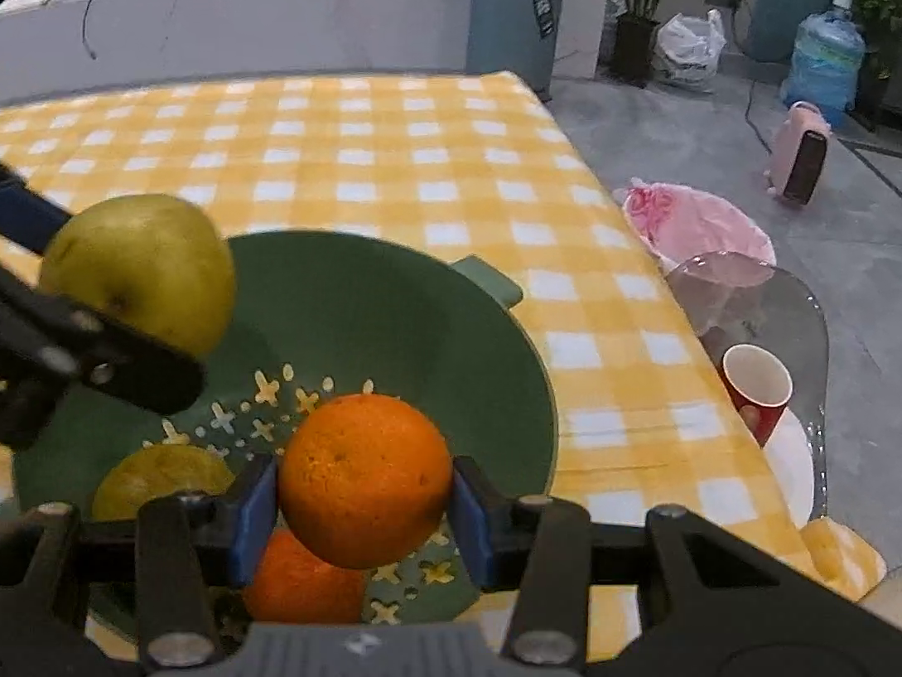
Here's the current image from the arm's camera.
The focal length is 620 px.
the spot where the orange at column 366, row 469 is: what camera-relative move (left/right, up/down, forward/back) gets the yellow-and-white checked cloth at column 449, row 166 there? (in metres) Answer: 0.07 to the left, 0.16 down and 0.36 back
Is the orange at column 366, row 469 narrow enough to fit between gripper fingers opened all the way to 0.067 m? (Y/N) Answer: Y
